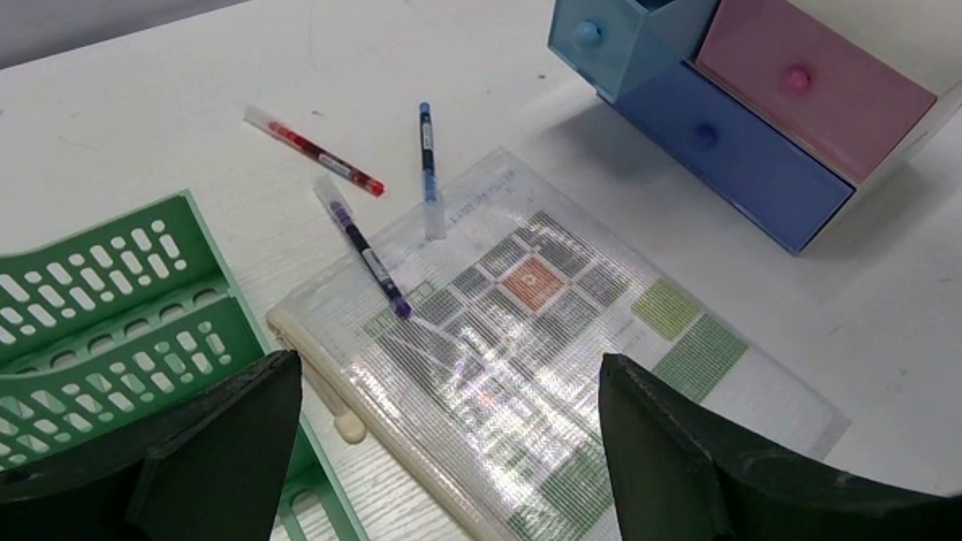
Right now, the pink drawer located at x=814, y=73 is 38.4 centimeters from the gripper tips.
